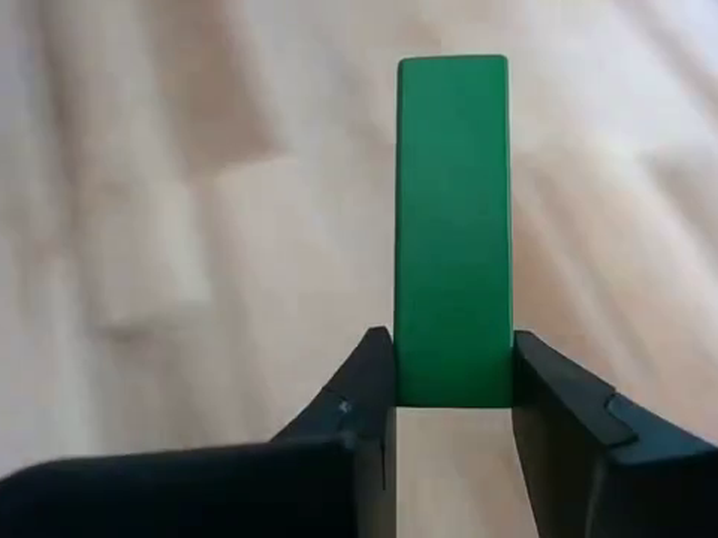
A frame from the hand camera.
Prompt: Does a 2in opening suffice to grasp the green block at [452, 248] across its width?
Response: yes

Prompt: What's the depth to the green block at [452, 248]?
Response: 3.7in

